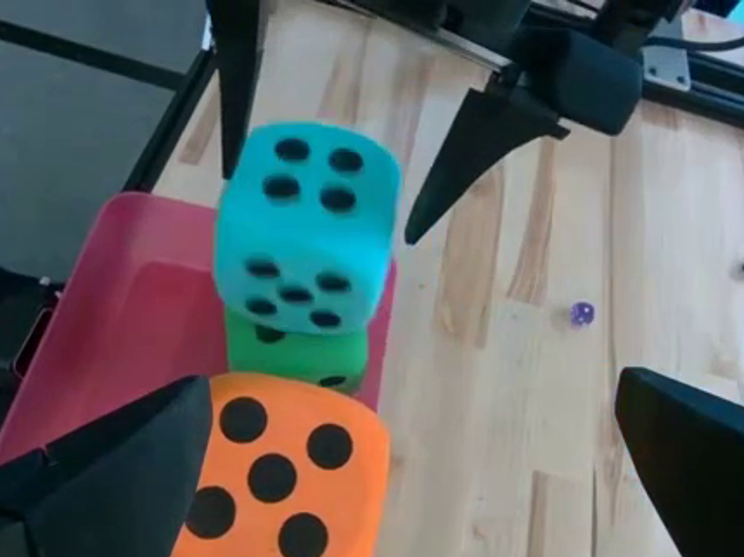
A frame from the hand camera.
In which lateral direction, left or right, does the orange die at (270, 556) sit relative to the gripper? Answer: Left
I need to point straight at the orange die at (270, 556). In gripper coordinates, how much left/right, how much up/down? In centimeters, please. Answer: Left by 4.5 cm / down by 8.6 cm
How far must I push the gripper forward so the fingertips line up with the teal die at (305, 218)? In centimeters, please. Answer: 14.9 cm
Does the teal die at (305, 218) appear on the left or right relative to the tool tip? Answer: Left
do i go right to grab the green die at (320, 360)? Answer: No
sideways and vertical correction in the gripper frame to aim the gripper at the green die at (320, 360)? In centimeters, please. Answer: Left by 3.9 cm / down by 7.8 cm
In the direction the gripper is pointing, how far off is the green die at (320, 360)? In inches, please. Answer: 7.1 in
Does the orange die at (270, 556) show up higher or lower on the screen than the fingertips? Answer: Lower
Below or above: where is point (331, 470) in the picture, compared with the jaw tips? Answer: Below
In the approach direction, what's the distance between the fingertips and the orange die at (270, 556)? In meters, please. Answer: 0.050 m
